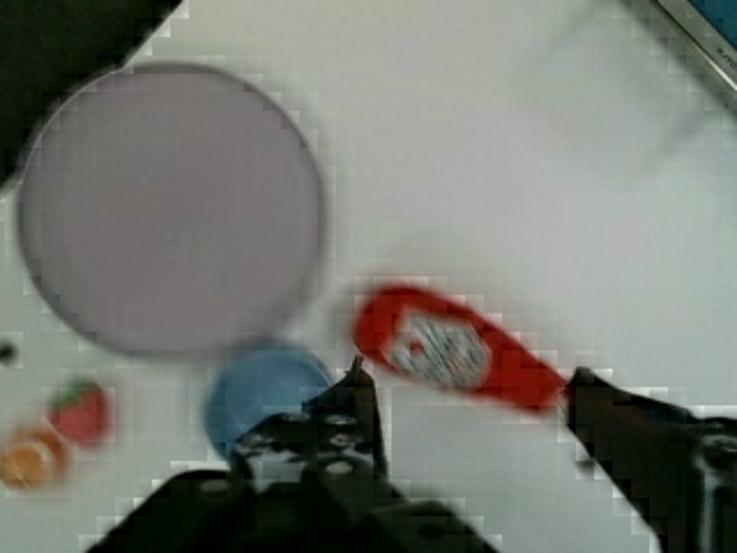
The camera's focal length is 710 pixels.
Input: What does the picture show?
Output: A robot gripper is over a white surface with a red bottle-shaped item, a round grey plate-like object, a blue round object, and small strawberry and orange items.
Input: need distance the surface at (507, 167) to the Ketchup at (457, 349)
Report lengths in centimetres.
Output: 16.0 cm
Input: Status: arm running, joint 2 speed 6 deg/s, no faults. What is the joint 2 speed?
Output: Joint 2 speed is 6 deg/s.
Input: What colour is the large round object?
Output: Greyish purple
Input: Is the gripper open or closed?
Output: The gripper is open.
